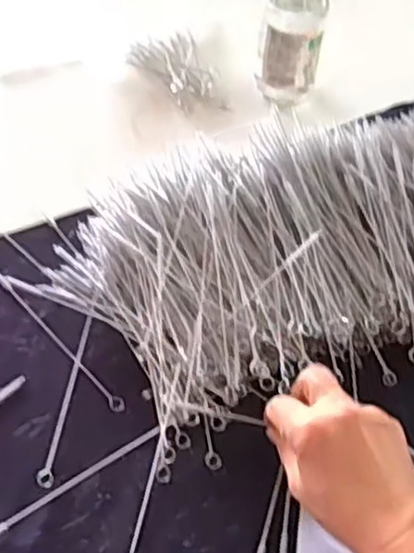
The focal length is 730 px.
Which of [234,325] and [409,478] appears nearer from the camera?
[409,478]

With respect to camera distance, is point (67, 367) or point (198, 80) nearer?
point (67, 367)

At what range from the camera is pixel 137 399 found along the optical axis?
51.3 centimetres

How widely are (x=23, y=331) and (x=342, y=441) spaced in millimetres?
253

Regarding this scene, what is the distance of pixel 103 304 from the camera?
544mm

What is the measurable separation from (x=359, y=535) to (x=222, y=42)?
1.673ft

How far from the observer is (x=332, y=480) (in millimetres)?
415

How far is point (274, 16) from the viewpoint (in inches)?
25.54

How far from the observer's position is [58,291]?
551 mm

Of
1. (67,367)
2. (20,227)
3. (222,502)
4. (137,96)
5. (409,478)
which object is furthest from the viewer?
(137,96)

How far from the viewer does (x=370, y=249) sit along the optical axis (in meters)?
0.548

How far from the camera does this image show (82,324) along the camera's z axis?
539 mm

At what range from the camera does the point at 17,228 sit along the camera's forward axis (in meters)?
0.600

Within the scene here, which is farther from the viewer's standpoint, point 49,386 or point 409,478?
point 49,386

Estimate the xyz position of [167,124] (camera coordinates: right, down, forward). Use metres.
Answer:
(-0.037, -0.140, 0.682)

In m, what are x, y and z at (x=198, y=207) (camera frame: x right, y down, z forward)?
(-0.007, -0.051, 0.546)

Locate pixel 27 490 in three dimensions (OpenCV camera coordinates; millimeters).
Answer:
(-118, 141, 472)

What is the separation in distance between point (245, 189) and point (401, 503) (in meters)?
0.263

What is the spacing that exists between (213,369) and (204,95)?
1.016 feet

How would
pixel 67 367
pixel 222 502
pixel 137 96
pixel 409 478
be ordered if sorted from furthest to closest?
pixel 137 96
pixel 67 367
pixel 222 502
pixel 409 478

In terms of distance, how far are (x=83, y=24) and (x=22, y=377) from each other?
41.1 centimetres

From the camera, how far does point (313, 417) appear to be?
42.7 centimetres

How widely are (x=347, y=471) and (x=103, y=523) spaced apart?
162 millimetres
